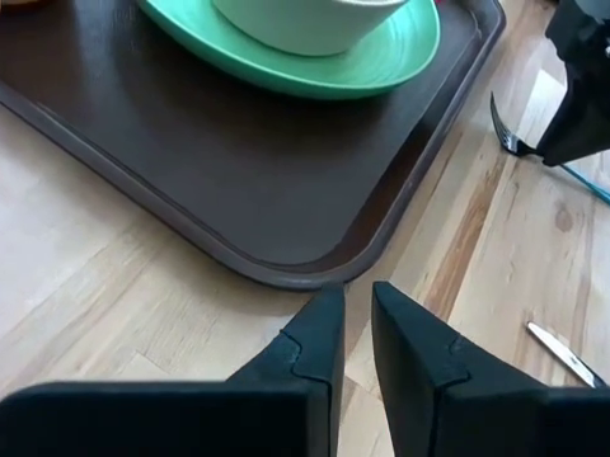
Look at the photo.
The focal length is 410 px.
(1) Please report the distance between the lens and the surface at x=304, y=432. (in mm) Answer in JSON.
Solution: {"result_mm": 41}
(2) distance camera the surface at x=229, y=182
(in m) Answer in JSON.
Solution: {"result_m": 0.238}
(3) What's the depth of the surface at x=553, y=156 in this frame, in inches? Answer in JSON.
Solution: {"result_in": 13.3}
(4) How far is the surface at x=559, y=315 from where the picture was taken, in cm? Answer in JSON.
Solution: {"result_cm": 27.9}
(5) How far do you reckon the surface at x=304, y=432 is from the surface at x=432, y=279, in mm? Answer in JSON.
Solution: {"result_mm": 232}
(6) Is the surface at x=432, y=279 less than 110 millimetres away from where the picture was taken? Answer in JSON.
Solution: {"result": false}
